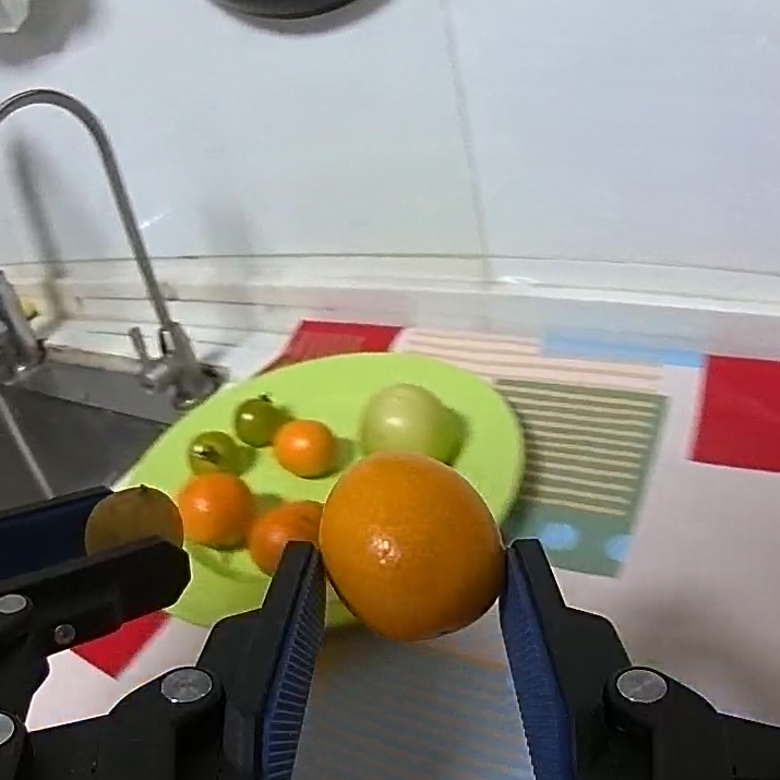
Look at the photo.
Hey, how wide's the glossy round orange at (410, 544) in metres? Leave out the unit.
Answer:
0.030
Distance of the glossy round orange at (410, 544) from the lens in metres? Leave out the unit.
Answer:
0.109
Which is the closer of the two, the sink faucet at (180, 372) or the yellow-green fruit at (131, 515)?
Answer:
yellow-green fruit
